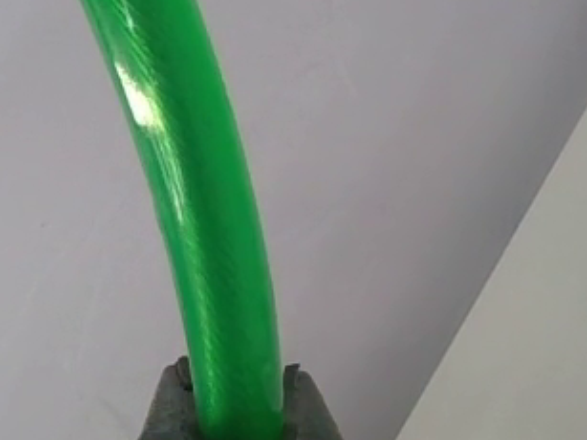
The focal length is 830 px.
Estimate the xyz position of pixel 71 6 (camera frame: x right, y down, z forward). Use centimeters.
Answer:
(-17.7, -16.8, 66.1)

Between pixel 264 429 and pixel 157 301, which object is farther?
pixel 157 301

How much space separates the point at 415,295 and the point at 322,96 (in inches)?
8.35

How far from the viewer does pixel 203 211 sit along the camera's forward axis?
0.327 feet

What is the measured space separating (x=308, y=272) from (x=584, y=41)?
1.217ft

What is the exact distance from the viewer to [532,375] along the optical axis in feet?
2.087

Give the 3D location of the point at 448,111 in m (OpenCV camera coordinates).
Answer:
(0.146, -0.101, 0.803)

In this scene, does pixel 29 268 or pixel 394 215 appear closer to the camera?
pixel 29 268

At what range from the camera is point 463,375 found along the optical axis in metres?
0.700

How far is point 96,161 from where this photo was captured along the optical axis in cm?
67.8

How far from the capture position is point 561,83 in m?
0.848

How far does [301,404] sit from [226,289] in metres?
0.027

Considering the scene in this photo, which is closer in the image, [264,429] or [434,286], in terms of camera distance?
[264,429]

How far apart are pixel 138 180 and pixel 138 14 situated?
1.999ft

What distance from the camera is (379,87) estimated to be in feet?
2.533

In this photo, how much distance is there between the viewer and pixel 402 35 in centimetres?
77.7

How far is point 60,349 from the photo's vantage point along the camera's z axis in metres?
0.678

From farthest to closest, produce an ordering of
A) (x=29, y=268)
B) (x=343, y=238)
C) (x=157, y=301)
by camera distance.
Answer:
1. (x=343, y=238)
2. (x=157, y=301)
3. (x=29, y=268)

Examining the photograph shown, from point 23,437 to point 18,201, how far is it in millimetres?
197

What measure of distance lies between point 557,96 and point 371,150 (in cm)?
21.3

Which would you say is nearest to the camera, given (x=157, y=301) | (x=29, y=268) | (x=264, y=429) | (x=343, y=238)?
(x=264, y=429)

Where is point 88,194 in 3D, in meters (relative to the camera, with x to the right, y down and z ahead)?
(-0.169, -0.020, 0.678)

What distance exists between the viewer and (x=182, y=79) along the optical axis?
96 millimetres
